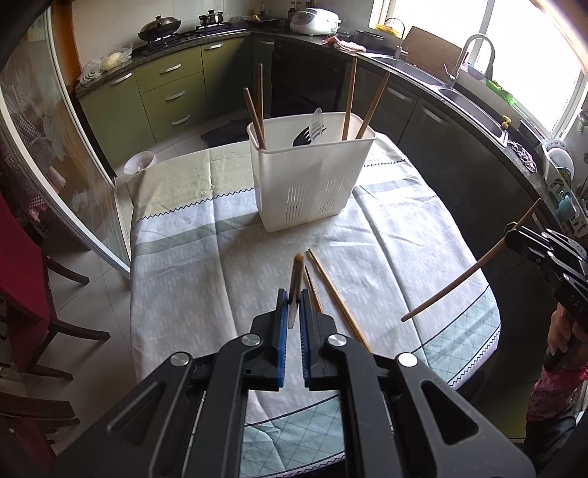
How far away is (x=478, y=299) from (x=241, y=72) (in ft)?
6.23

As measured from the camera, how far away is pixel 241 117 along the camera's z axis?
1693mm

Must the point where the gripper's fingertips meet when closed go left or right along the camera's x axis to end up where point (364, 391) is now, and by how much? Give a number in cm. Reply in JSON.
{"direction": "right", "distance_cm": 2.2}

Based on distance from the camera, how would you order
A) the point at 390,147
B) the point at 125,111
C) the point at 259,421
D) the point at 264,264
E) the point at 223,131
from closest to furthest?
the point at 259,421 → the point at 264,264 → the point at 390,147 → the point at 125,111 → the point at 223,131

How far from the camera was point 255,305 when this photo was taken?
0.940ft

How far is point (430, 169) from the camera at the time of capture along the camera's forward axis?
2.734ft

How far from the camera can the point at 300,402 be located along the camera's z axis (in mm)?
228

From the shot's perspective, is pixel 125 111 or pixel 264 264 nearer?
pixel 264 264

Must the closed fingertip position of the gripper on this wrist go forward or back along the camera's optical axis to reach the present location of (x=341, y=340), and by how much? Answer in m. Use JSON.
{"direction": "back", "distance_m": 0.051}

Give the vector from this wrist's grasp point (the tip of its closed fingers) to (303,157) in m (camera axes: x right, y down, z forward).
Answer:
(0.012, -0.122, 0.093)

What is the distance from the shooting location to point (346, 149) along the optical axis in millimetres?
234

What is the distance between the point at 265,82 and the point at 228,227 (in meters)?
1.55

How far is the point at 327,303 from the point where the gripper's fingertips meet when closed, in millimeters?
178

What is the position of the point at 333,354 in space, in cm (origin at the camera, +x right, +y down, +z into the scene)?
(1.5, 4.2, 7.6)

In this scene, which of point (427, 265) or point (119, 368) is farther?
point (119, 368)

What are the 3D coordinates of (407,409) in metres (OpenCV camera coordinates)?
(0.035, 0.052, 0.048)

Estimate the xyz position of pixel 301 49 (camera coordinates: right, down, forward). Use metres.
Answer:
(0.053, -1.082, 0.934)

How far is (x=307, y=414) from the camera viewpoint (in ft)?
0.72

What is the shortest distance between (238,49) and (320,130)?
1.60 meters

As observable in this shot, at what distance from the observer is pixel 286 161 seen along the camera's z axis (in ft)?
0.73

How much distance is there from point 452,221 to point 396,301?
24.0 cm

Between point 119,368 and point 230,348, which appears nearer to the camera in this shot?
point 230,348

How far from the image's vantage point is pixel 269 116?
161.7 centimetres

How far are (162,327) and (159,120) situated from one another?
5.275ft

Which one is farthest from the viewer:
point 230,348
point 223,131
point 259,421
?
point 223,131

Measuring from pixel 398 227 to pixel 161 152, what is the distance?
1758 millimetres

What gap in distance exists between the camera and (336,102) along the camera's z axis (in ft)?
3.39
